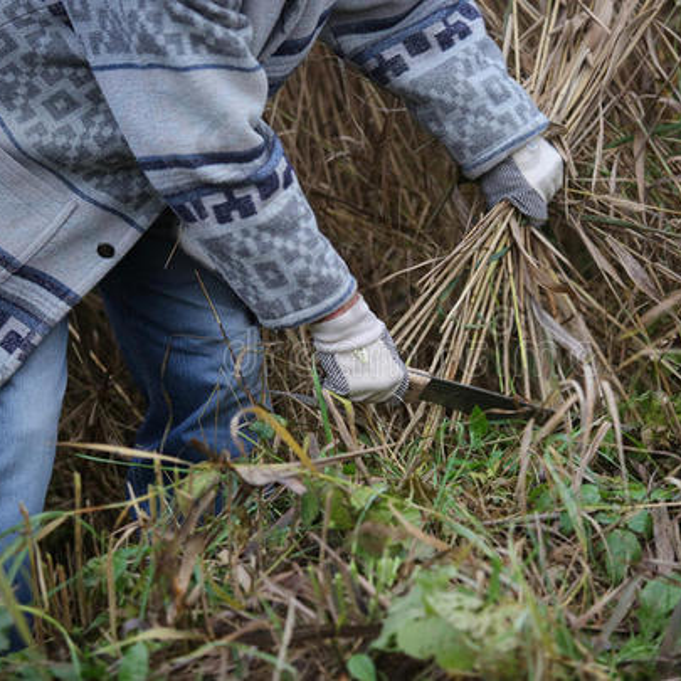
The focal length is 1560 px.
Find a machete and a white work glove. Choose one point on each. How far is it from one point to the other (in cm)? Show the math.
Machete: pixel (469, 397), depth ≈ 201.6 cm
White work glove: pixel (358, 357), depth ≈ 195.1 cm
Gap in the image plane ≈ 15.0 cm
Depth gap = 201.6 − 195.1 = 6.5 cm
Straight-line distance = √(gap in the image plane² + depth gap²) = √(15.0² + 6.5²) = 16.3 cm
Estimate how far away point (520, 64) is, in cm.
224.3
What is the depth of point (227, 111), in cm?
176.5
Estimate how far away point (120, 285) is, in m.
2.14
